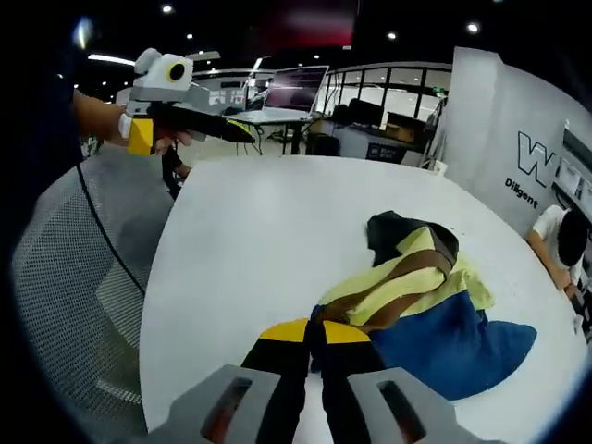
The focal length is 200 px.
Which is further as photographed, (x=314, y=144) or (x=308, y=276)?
(x=314, y=144)

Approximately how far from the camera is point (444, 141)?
6.392 ft

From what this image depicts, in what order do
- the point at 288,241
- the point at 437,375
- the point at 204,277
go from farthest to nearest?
the point at 288,241
the point at 204,277
the point at 437,375

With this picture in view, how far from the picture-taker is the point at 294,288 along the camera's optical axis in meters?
0.21

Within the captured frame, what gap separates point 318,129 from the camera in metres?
2.85

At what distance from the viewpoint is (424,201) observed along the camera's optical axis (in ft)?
1.64

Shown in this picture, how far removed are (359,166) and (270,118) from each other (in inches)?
14.50

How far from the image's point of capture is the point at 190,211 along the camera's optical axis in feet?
1.01

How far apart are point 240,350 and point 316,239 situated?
18.9 centimetres

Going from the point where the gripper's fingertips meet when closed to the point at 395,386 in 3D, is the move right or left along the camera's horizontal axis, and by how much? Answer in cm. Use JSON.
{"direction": "right", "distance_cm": 1.9}

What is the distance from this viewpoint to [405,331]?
0.17 metres

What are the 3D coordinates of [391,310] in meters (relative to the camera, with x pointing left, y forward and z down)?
(-0.079, 0.161, 0.074)

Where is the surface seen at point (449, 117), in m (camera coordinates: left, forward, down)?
(-1.909, 1.764, -1.535)

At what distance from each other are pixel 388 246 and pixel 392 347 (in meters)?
0.15

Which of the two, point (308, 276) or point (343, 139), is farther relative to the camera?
point (343, 139)

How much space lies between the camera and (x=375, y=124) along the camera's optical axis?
274.1 centimetres

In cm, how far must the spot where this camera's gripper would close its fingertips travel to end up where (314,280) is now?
9.8

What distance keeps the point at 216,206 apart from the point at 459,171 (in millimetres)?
2796

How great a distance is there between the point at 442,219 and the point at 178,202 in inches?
24.35

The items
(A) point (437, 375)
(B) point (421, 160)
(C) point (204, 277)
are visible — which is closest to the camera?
(A) point (437, 375)

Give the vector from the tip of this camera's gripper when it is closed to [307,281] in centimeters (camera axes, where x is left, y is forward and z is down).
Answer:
(1.1, 9.5, 0.4)

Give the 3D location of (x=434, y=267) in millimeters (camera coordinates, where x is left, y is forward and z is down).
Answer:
(-125, 161, 36)

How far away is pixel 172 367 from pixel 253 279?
5.37 inches

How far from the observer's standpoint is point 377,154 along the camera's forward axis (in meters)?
2.17

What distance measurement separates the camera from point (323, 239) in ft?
0.96

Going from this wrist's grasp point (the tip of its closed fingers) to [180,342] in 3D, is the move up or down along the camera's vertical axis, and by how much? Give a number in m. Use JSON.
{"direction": "down", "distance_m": 0.050}

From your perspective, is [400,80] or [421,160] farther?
[400,80]
